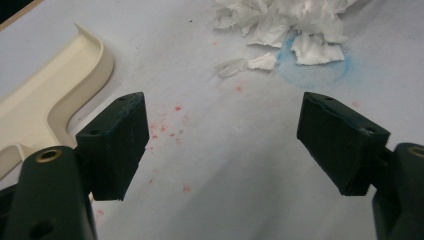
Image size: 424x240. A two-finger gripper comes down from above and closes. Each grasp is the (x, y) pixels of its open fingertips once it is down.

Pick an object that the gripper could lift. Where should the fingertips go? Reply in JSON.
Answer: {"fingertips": [[88, 55], [106, 37]]}

